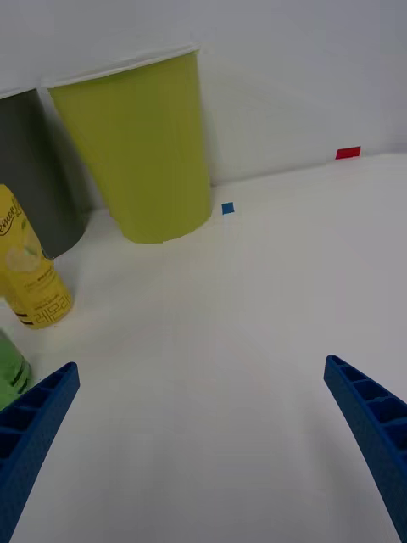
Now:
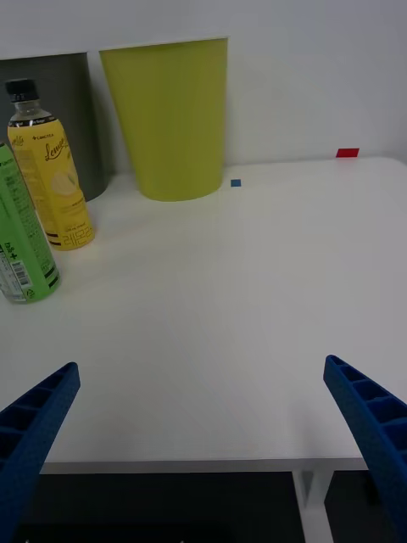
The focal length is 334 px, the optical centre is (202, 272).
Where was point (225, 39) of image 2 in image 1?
[194, 53]
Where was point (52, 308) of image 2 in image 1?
hidden
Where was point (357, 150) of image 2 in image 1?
[358, 149]
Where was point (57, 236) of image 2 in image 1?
[26, 315]
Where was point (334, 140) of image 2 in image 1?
[332, 141]
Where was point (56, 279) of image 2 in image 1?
[27, 381]
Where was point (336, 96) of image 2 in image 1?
[328, 93]
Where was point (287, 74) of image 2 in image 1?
[269, 76]
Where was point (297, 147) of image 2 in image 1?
[291, 154]
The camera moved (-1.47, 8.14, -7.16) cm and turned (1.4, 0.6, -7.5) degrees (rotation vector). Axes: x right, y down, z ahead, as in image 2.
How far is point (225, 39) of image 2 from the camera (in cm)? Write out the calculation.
In image 1: (194, 53)
Lens distortion: small
Corrected for the turn = (194, 53) rotated by (-1.4, -0.6, 7.5) degrees = (218, 65)
Parallax in y = 65 − 39 = 26 px
Pixels from centre = 65 − 272 = -207 px
Depth = (focal length × move down − pixels from centre × move ahead) ÷ parallax = (334 × 8.14 − (-207) × (-7.16)) ÷ 26 = (2718.76 − 1482.12) ÷ 26 = 1236.64 ÷ 26 = 47.6 cm
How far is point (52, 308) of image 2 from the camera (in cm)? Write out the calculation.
In image 1: hidden, so can't triangulate
Depth ≈ 36.1 cm
